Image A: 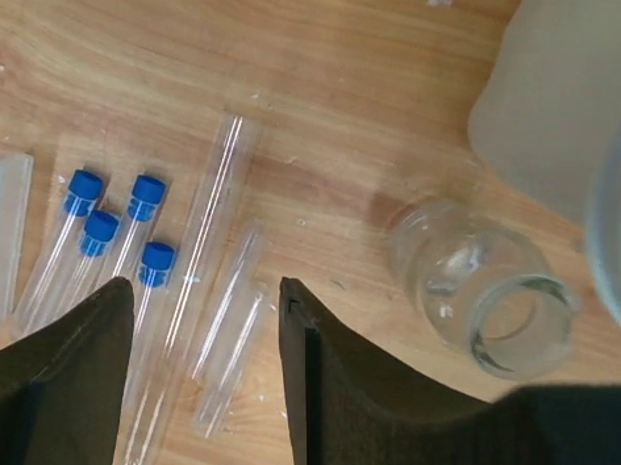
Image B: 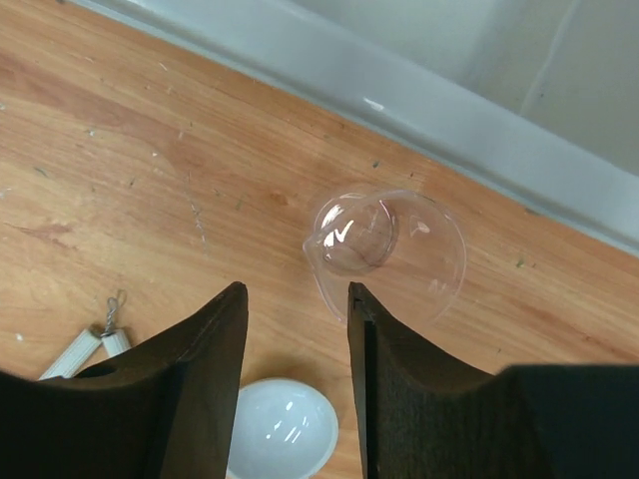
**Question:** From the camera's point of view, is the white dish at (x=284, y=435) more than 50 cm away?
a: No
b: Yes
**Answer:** a

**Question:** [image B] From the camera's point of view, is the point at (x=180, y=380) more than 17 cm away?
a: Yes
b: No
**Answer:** b

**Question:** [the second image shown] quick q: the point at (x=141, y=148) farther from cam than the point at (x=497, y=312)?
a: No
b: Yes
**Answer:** a

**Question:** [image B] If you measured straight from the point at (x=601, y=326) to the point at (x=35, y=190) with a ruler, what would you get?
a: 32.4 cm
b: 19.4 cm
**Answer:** a

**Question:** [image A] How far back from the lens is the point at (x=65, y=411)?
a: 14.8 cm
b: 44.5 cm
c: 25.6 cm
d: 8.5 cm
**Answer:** d

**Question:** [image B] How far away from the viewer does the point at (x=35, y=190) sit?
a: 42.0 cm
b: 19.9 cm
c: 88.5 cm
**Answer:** b

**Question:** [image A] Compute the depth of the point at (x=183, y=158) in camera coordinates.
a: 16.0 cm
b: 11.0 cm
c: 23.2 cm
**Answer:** c

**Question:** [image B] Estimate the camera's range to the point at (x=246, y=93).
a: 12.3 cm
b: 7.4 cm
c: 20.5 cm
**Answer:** c

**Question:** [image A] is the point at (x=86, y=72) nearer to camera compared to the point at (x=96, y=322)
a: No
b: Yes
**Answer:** a

